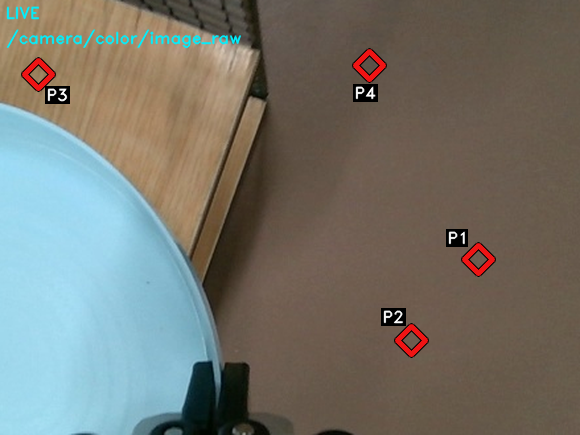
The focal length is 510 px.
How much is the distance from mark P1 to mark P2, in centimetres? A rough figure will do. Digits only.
7
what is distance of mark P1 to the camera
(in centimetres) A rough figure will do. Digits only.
36
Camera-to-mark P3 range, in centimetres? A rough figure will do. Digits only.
18
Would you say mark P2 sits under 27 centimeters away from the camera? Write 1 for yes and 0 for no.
0
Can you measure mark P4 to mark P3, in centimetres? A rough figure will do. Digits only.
22
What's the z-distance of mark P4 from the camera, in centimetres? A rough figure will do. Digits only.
34
